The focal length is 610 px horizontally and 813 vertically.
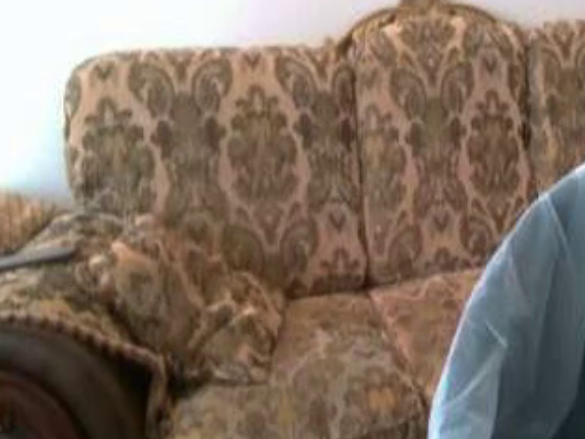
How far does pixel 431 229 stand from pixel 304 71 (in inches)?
18.87

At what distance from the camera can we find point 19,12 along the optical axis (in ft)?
6.170

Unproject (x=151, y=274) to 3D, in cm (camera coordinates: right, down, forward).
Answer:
(-27.5, 8.4, 128.1)

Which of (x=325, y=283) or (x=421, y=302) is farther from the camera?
(x=325, y=283)

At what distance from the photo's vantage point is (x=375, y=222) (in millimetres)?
1699

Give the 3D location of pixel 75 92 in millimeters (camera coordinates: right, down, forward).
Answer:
(-529, -235, 1649)

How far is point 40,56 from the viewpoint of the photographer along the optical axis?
74.84 inches

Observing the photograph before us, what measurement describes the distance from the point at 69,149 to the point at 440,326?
98.4 centimetres

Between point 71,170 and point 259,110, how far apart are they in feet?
1.582

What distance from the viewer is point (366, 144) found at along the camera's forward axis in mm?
1708

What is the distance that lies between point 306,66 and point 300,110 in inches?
3.75

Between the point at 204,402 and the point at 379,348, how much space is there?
37.9 cm

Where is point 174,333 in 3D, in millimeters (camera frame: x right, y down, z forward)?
(-232, 174, 1269)

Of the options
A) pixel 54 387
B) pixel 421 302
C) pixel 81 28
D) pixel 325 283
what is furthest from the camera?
pixel 81 28

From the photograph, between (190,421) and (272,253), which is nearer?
(190,421)

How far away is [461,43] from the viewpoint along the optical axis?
1.714 meters

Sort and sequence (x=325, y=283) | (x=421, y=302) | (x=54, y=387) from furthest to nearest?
(x=325, y=283)
(x=421, y=302)
(x=54, y=387)

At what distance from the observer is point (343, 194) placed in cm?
168.9

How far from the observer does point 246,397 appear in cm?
120.2

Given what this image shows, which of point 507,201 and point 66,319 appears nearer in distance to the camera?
point 66,319

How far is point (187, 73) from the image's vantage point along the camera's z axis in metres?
1.658

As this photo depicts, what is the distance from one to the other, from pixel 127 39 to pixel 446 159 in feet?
3.152

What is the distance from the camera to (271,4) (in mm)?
1922
